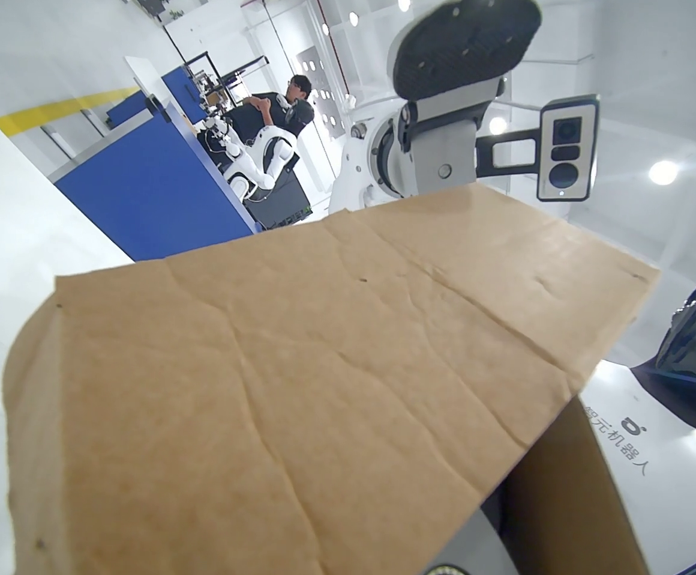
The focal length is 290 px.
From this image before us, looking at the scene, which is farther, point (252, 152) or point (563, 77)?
point (563, 77)

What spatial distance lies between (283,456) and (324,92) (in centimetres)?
804.1

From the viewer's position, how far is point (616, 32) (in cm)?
462.9

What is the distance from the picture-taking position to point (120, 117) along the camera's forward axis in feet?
7.53

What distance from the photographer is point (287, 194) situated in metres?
6.04

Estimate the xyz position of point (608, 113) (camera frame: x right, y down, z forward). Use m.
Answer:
(5.113, -3.423, 5.424)

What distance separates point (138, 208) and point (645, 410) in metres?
1.22

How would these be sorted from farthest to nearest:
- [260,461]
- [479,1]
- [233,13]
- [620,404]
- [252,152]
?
1. [233,13]
2. [252,152]
3. [620,404]
4. [479,1]
5. [260,461]

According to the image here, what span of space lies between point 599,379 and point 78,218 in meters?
0.75

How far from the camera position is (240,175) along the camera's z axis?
7.285 feet

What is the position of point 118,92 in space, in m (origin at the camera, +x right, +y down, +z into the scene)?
(-2.375, -2.022, 2.801)

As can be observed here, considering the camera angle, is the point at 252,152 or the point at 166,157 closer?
the point at 166,157

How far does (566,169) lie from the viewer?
19.4 cm

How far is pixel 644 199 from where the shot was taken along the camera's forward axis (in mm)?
5076

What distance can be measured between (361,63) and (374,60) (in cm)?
31.9

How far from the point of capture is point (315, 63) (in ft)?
21.18

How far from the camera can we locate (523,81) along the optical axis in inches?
244.34
